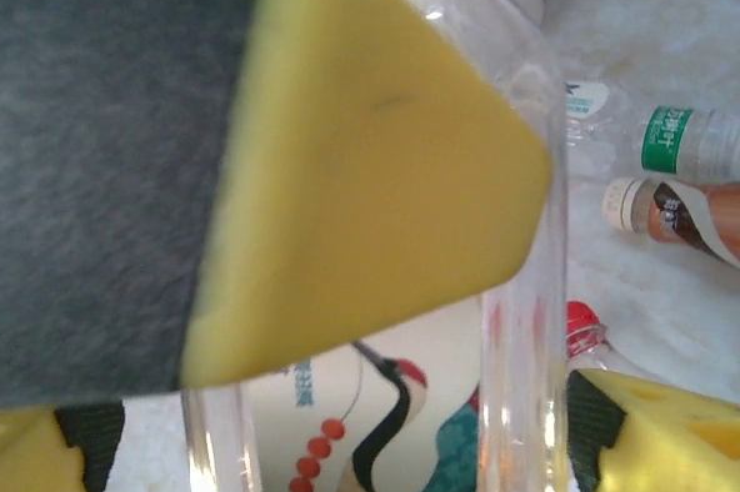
[request] left/right + up/down from the gripper axis to the white printed label at x=585, y=96
Use mm. Use signs: + is right and up.
[reply] (157, 1)
[request] Which way is the white cap from the gripper, left or right?
[reply] right
[request] Along the line the hand is pointing, how far ahead of the fingertips does the white cap lie, in mm?
[reply] 196
